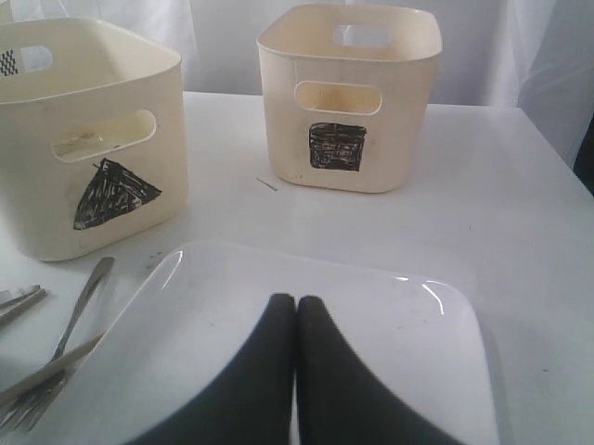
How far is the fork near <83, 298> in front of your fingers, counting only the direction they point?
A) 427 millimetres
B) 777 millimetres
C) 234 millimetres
C
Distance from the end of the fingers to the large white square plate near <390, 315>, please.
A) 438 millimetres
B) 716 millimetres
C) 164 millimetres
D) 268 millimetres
D
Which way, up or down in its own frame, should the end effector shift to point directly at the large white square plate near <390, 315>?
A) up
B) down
B
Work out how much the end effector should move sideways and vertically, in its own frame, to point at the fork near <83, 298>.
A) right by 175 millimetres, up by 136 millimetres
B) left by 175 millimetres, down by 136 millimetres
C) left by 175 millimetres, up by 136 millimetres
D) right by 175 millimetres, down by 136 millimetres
B
